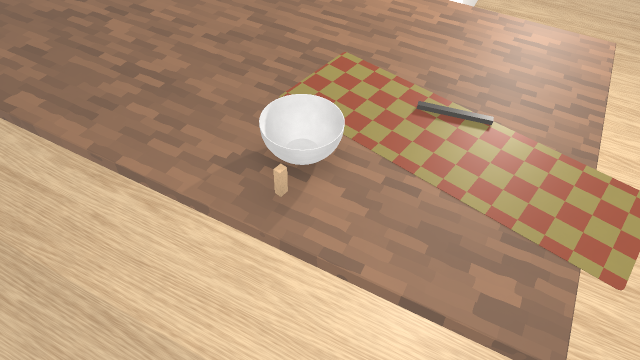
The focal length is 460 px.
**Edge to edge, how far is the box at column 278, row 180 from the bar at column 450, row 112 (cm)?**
29.9 cm

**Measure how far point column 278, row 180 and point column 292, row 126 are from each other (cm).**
13.9 cm

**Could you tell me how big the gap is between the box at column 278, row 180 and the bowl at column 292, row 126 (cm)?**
1.9 cm

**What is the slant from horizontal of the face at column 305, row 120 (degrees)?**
52°

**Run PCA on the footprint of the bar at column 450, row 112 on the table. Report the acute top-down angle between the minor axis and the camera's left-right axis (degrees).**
74°

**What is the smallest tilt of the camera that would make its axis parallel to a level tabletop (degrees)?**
48°

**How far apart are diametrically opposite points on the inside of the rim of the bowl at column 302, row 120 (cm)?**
12.8 cm

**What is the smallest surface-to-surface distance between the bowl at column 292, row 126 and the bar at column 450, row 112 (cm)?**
17.4 cm

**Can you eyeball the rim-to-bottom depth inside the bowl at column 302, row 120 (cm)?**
6.4 cm

